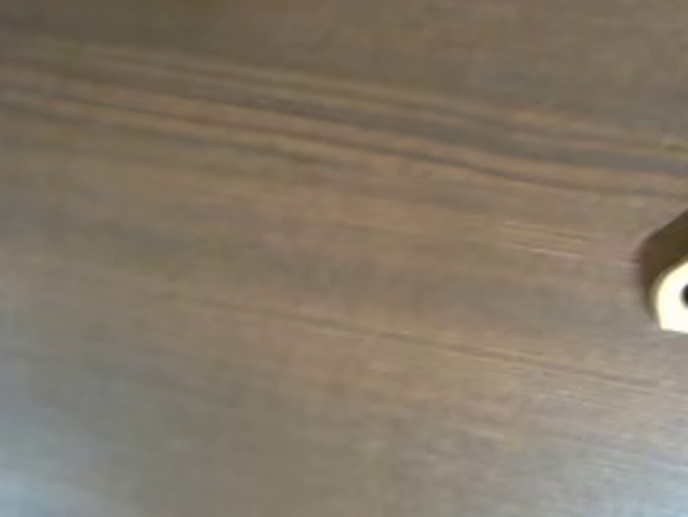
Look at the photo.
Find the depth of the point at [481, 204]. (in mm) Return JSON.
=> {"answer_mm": 321}
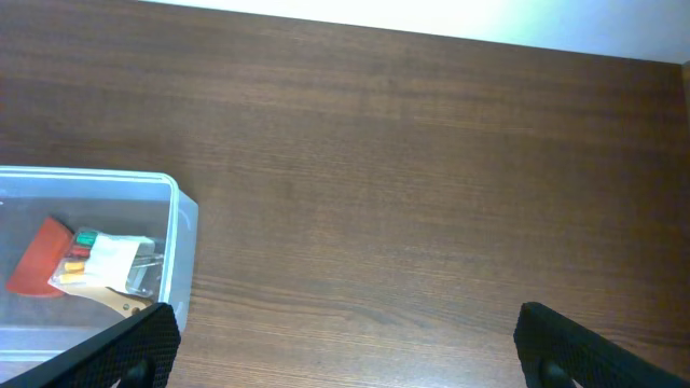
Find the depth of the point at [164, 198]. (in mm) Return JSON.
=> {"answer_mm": 446}
